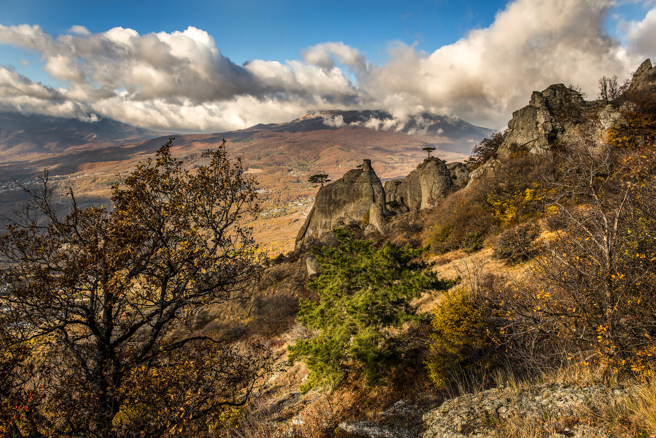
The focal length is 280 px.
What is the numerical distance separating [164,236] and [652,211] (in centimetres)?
1214

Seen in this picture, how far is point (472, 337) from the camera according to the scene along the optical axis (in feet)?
25.3

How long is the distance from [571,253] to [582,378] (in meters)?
2.60

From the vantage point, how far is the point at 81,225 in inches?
280

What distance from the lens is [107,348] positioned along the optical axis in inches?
258

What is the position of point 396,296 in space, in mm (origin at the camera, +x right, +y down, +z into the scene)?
(2276, 2596, 9453)

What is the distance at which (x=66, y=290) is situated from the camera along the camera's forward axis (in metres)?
5.99

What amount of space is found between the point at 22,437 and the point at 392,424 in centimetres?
741

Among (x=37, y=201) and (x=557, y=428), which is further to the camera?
(x=37, y=201)

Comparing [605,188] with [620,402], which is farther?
[605,188]

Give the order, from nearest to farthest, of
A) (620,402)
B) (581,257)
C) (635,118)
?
(620,402) < (581,257) < (635,118)

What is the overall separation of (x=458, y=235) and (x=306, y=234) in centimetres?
2637

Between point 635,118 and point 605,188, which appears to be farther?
point 635,118

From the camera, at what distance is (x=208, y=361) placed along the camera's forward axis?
6922 mm

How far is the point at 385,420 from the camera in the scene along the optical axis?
7.65 meters

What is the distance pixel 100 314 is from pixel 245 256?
151 inches

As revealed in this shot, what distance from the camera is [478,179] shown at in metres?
27.2

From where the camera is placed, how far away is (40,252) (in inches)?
247

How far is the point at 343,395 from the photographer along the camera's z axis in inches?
405

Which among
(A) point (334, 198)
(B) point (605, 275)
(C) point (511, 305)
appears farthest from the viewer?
(A) point (334, 198)

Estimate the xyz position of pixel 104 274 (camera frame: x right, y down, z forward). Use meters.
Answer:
(-4.79, 1.20, 6.06)

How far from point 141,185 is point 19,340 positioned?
3998 mm

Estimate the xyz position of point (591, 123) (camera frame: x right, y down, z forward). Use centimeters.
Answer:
(2265, -822, 2428)
